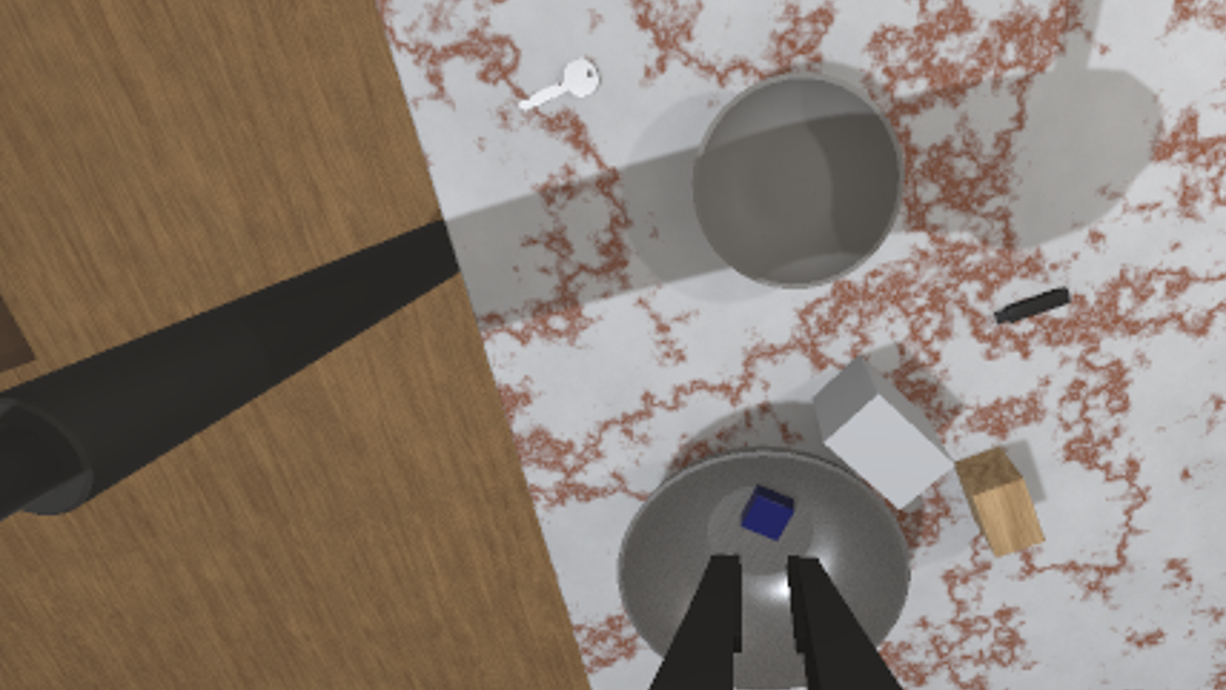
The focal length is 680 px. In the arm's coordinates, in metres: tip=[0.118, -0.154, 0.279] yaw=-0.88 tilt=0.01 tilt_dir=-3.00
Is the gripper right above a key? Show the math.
Key: pixel (571, 84)
Going straight down, the gripper lands at: (748, 299)
Error right in the picture ~ -0.102 m
Error up in the picture ~ 0.123 m
Picture right, in the arm's axes = (cos(yaw), sin(yaw)) = (cos(-0.88), sin(-0.88)) = (0.637, -0.771)
Picture up, in the arm's axes = (-sin(yaw), cos(yaw)) = (0.771, 0.637)
Move = error right * picture right + error up * picture up = -0.102 * (0.637, -0.771) + 0.123 * (0.771, 0.637) = (0.030, 0.157) m
New position = tip + move = (0.118, -0.154) + (0.030, 0.157) = (0.148, 0.003) m
Distance to move = sqrt(0.030**2 + 0.157**2) = 0.160 m
Lined up (within 0.02 m)? 0.160 >= 0.02, so no
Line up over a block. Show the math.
Block: pixel (880, 433)
Going straight down, the gripper lands at: (748, 299)
Error right in the picture ~ 0.074 m
Error up in the picture ~ -0.058 m
Picture right, in the arm's axes = (cos(yaw), sin(yaw)) = (cos(-0.88), sin(-0.88)) = (0.637, -0.771)
Picture up, in the arm's axes = (-sin(yaw), cos(yaw)) = (0.771, 0.637)
Move = error right * picture right + error up * picture up = 0.074 * (0.637, -0.771) + (-0.058) * (0.771, 0.637) = (0.002, -0.094) m
New position = tip + move = (0.118, -0.154) + (0.002, -0.094) = (0.120, -0.248) m
Distance to move = sqrt(0.002**2 + (-0.094)**2) = 0.094 m
Lined up to begin with (within 0.02 m)? 0.094 >= 0.02, so no
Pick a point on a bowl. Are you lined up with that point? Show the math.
Bowl: pixel (797, 181)
Going straight down, the gripper lands at: (748, 299)
Error right in the picture ~ 0.026 m
Error up in the picture ~ 0.072 m
Picture right, in the arm's axes = (cos(yaw), sin(yaw)) = (cos(-0.88), sin(-0.88)) = (0.637, -0.771)
Picture up, in the arm's axes = (-sin(yaw), cos(yaw)) = (0.771, 0.637)
Move = error right * picture right + error up * picture up = 0.026 * (0.637, -0.771) + 0.072 * (0.771, 0.637) = (0.072, 0.026) m
New position = tip + move = (0.118, -0.154) + (0.072, 0.026) = (0.190, -0.128) m
Distance to move = sqrt(0.072**2 + 0.026**2) = 0.077 m
Lined up (within 0.02 m)? 0.077 >= 0.02, so no
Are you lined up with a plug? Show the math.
Plug: pixel (1032, 304)
Going straight down, the gripper lands at: (748, 299)
Error right in the picture ~ 0.170 m
Error up in the picture ~ 0.002 m
Picture right, in the arm's axes = (cos(yaw), sin(yaw)) = (cos(-0.88), sin(-0.88)) = (0.637, -0.771)
Picture up, in the arm's axes = (-sin(yaw), cos(yaw)) = (0.771, 0.637)
Move = error right * picture right + error up * picture up = 0.170 * (0.637, -0.771) + 0.002 * (0.771, 0.637) = (0.110, -0.130) m
New position = tip + move = (0.118, -0.154) + (0.110, -0.130) = (0.228, -0.284) m
Distance to move = sqrt(0.110**2 + (-0.130)**2) = 0.170 m
Lined up (within 0.02 m)? 0.170 >= 0.02, so no
